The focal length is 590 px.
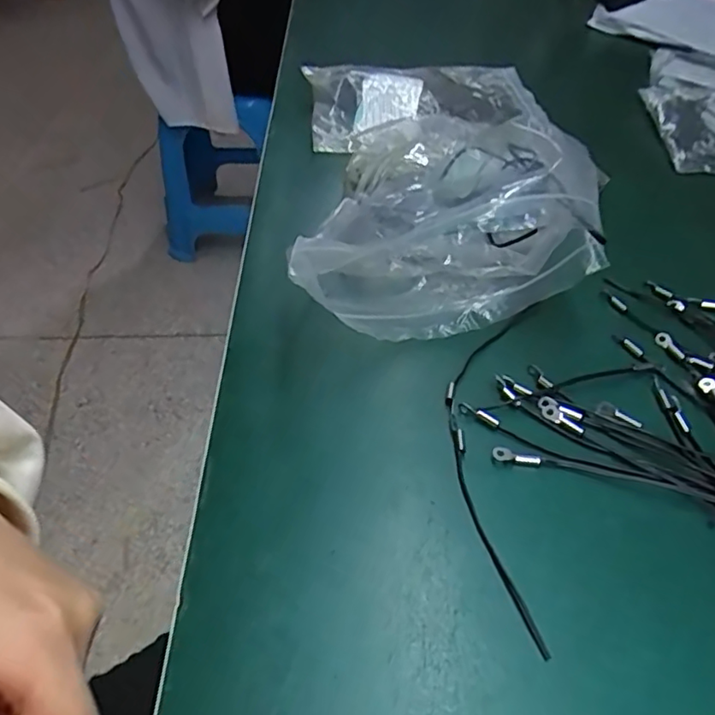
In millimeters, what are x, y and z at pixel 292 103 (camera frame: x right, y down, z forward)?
(-66, -258, 601)

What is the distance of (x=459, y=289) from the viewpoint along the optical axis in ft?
1.236

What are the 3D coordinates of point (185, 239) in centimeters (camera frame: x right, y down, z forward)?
(-46.0, -31.4, 157.5)

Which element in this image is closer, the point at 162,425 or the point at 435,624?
the point at 435,624

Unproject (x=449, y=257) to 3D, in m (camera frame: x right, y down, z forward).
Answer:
(0.058, -0.062, 0.370)

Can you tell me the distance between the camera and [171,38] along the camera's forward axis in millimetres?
1196

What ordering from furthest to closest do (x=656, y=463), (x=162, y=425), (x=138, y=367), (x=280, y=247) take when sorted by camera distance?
(x=138, y=367), (x=162, y=425), (x=280, y=247), (x=656, y=463)

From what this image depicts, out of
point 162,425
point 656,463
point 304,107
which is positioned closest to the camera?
point 656,463

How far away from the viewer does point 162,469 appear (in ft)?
3.787

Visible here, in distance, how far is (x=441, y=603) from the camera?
25.6 centimetres

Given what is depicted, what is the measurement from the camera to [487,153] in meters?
0.358

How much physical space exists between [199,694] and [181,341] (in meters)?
1.228

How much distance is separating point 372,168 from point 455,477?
0.230m

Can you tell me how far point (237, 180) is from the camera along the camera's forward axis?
176.4 cm

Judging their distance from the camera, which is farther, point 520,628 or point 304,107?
point 304,107

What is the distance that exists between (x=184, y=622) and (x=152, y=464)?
0.979m

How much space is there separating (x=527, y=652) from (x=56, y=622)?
6.99 inches

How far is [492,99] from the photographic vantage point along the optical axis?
0.582 meters

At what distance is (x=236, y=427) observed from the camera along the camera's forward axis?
0.324 metres

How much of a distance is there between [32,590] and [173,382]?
116.9cm

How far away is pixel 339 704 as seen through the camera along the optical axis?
228 millimetres

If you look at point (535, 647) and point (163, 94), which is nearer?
point (535, 647)

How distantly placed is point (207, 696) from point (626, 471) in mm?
221
